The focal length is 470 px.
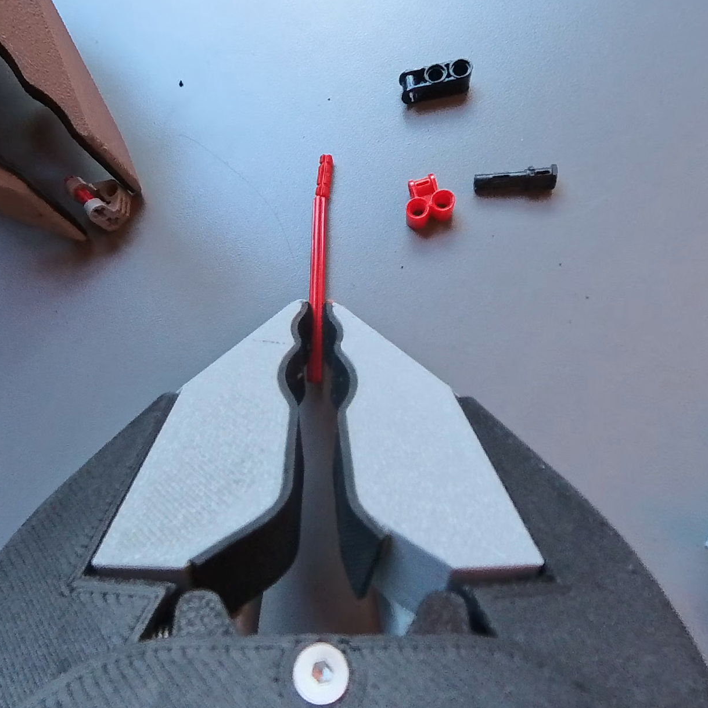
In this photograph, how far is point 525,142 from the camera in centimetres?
15.8

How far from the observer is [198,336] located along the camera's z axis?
0.158 meters

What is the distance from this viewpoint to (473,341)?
0.149 m

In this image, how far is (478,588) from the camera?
64 millimetres

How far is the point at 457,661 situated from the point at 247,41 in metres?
0.204

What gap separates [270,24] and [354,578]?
193mm

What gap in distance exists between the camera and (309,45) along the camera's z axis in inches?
6.81

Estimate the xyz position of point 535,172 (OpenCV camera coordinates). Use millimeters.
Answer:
(55, -56, 149)

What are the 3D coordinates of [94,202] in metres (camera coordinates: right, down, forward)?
(-0.090, -0.053, 0.155)

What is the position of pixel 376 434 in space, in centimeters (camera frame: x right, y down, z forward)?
(0.4, 1.5, 8.7)

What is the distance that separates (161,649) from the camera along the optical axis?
0.050 metres

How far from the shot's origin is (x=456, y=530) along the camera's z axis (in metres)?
0.071

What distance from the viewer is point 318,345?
0.127m

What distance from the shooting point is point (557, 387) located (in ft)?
0.472
